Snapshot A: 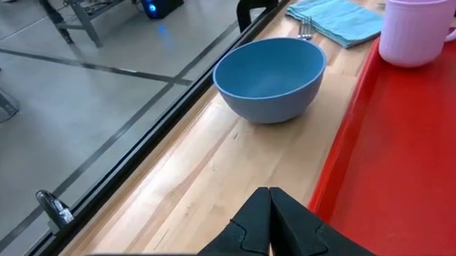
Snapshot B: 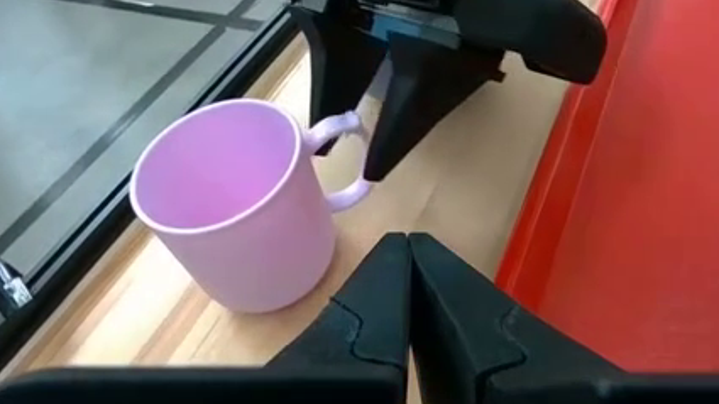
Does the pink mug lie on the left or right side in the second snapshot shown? left
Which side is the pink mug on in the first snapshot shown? right
